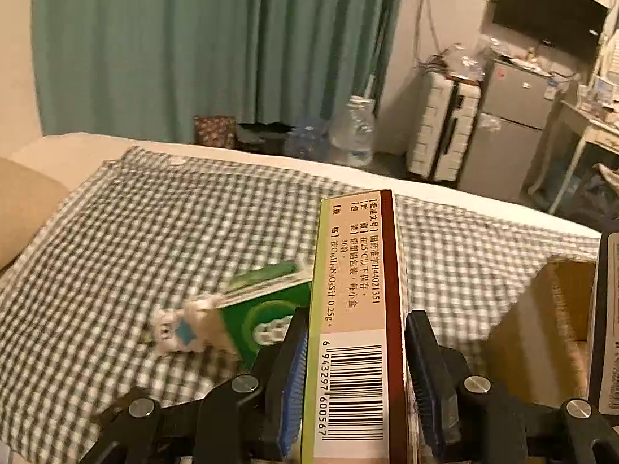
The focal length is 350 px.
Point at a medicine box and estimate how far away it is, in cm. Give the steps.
Position in the image: (358, 331)
Opposite edges: (309, 332), (401, 332)
Size in the image = 401 - 309 = 92 px
Real size ~ 2.9 cm
Depth = focal length * real size / size in the image = 350 * 2.9 / 92 = 11.0 cm
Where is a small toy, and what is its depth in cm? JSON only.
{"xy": [183, 331], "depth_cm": 32.8}
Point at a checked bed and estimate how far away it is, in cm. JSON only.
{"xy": [158, 240], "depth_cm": 46.7}
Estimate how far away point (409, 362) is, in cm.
9.7
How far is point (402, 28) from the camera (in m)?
1.815
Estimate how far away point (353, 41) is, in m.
1.927
